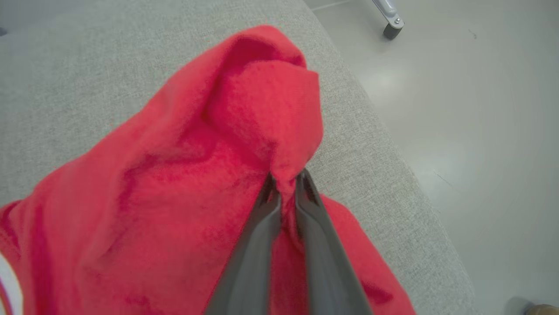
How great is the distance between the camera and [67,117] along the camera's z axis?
15.5 centimetres

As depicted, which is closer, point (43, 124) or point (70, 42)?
point (43, 124)

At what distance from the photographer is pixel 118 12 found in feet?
0.63

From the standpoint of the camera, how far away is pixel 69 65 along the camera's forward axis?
16.9cm

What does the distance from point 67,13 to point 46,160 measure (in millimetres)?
150

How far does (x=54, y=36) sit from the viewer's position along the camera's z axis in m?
0.18

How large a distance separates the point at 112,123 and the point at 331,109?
6.77 inches

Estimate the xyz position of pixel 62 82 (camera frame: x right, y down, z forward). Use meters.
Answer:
(-0.173, -0.060, 0.164)

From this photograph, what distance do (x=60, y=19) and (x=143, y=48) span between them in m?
0.09

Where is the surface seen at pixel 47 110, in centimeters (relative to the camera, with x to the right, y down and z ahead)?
(-17.5, -3.6, 15.5)

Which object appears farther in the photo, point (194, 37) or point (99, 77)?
point (194, 37)

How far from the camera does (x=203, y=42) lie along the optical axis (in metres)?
0.19

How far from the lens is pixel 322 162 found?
0.17 metres

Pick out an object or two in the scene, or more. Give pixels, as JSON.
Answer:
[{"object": "red garment", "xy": [183, 188]}]

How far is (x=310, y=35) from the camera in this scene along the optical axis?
0.21 meters

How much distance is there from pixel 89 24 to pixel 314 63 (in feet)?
0.69

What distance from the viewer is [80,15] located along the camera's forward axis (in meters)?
0.19
